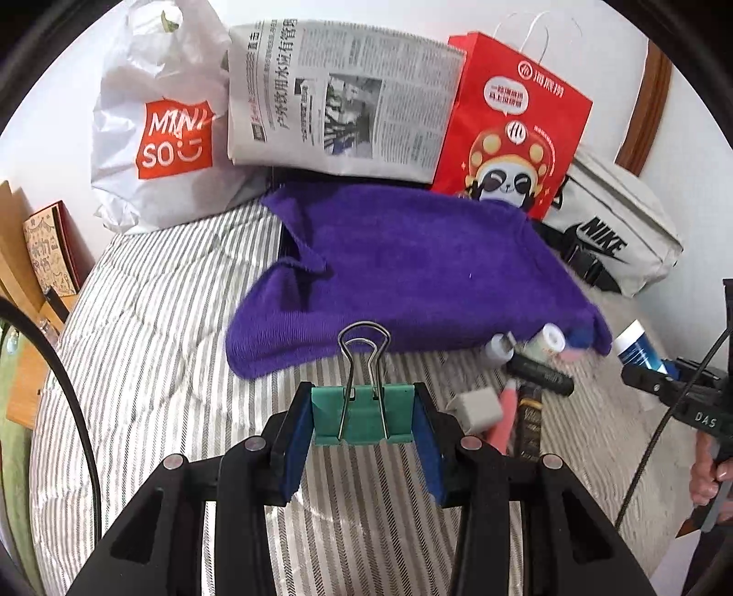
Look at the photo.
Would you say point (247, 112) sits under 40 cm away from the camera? Yep
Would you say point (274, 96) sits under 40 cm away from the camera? Yep
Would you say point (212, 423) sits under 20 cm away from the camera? Yep
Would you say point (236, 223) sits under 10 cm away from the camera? Nope
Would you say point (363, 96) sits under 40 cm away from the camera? Yep
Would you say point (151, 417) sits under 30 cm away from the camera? Yep
